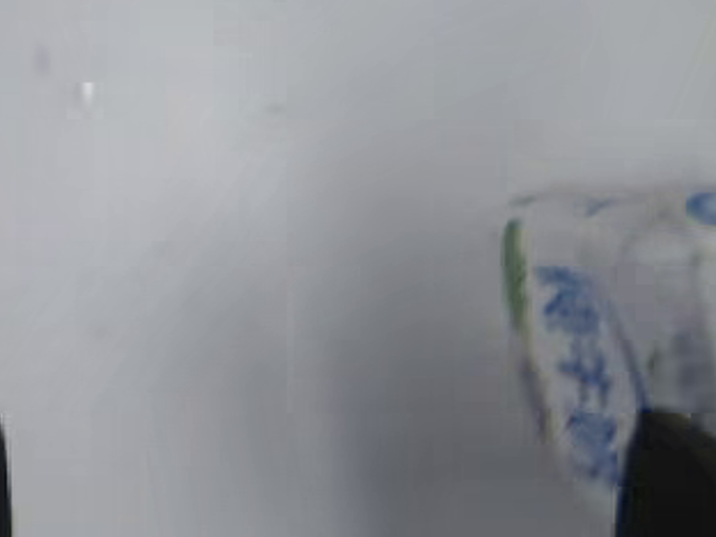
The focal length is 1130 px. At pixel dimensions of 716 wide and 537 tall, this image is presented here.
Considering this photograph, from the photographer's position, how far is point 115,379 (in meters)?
0.273

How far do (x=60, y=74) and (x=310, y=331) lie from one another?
0.087 m

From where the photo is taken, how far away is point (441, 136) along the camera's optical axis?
0.899ft

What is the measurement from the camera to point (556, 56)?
0.275 meters

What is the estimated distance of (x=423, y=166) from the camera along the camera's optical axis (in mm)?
274

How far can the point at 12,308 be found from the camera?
0.270 meters

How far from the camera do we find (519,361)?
0.277 m

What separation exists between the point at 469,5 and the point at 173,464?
0.133 meters

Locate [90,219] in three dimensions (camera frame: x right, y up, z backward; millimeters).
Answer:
(-65, 12, -269)

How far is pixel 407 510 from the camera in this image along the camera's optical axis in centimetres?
28.2

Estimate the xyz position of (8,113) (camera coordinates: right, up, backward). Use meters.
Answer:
(-0.084, 0.037, -0.266)

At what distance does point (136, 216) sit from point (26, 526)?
7.9 cm

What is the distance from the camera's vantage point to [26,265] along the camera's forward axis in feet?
0.884

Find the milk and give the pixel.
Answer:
[689,333]

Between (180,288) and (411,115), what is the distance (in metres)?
0.070
